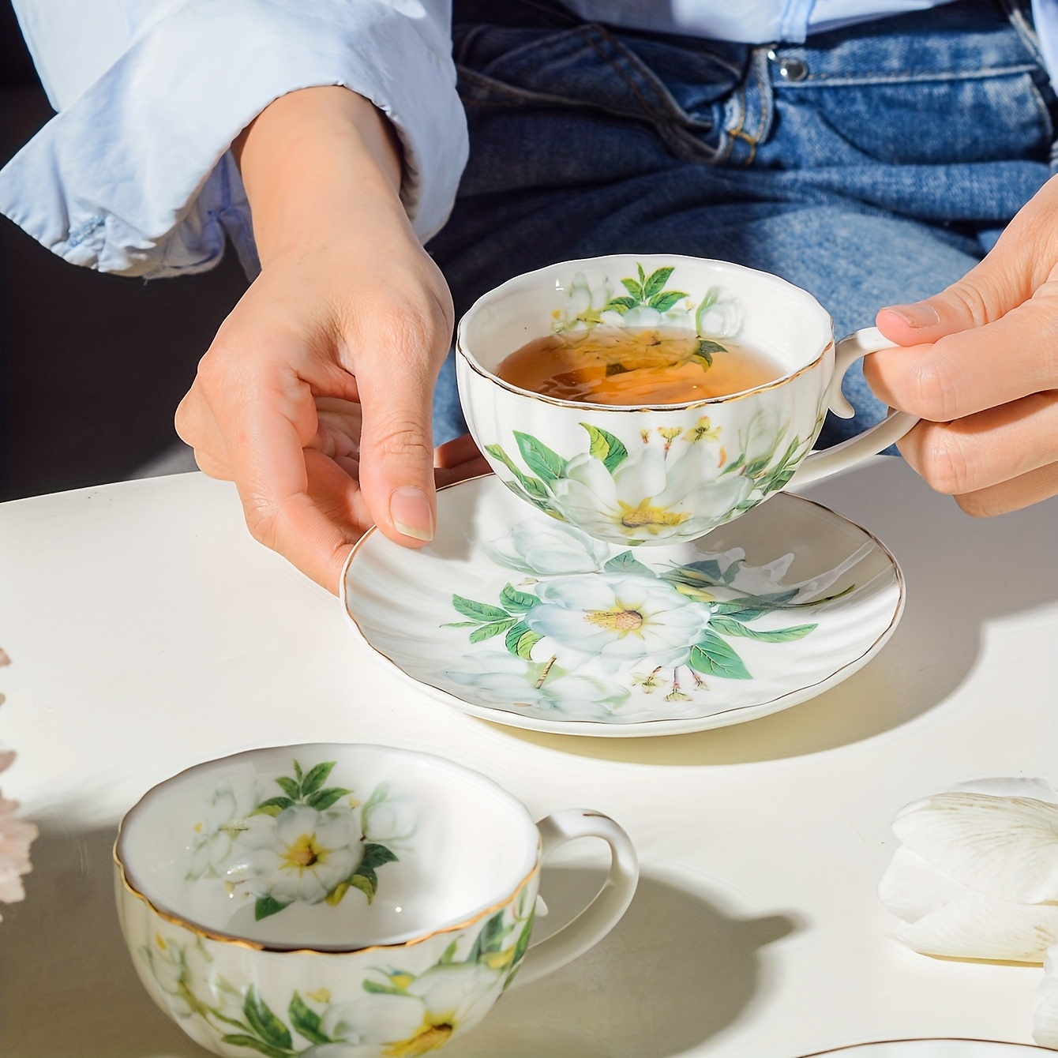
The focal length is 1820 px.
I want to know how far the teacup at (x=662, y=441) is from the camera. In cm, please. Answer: It's 43.7 centimeters away.
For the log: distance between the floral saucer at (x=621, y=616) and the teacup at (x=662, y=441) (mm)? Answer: Close to 66 millimeters.
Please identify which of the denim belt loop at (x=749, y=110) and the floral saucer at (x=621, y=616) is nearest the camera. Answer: That would be the floral saucer.
